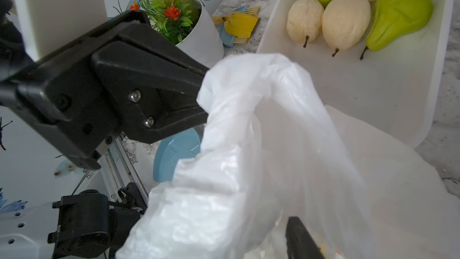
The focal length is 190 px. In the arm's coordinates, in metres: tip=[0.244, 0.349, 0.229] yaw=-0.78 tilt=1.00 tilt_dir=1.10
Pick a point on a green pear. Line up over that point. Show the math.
Green pear: at (403, 11)
Where the gripper would land: (317, 227)
Offset right in the picture ≈ 0.163 m
Offset up in the picture ≈ 0.252 m
Picture right, in the arm's axes = (cos(yaw), sin(yaw)) = (cos(-0.78), sin(-0.78)) = (0.711, -0.703)
Picture up, in the arm's axes = (-sin(yaw), cos(yaw)) = (0.703, 0.711)
Move = offset right × picture right + offset up × picture up = 0.163 × (0.711, -0.703) + 0.252 × (0.703, 0.711) = (0.293, 0.065) m
New position = tip + move = (0.244, 0.349) + (0.293, 0.065) = (0.537, 0.414) m
Length of the move = √(0.293² + 0.065²) = 0.300 m
Lined up before the move (within 0.02 m)? 0.300 ≥ 0.02, so no
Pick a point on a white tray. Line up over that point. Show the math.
White tray: at (382, 89)
Where the gripper would land: (317, 227)
Offset right in the picture ≈ 0.123 m
Offset up in the picture ≈ 0.175 m
Picture right, in the arm's axes = (cos(yaw), sin(yaw)) = (cos(-0.78), sin(-0.78)) = (0.711, -0.703)
Picture up, in the arm's axes = (-sin(yaw), cos(yaw)) = (0.703, 0.711)
Move = offset right × picture right + offset up × picture up = 0.123 × (0.711, -0.703) + 0.175 × (0.703, 0.711) = (0.210, 0.038) m
New position = tip + move = (0.244, 0.349) + (0.210, 0.038) = (0.454, 0.387) m
Length of the move = √(0.210² + 0.038²) = 0.213 m
Lined up before the move (within 0.02 m)? 0.213 ≥ 0.02, so no
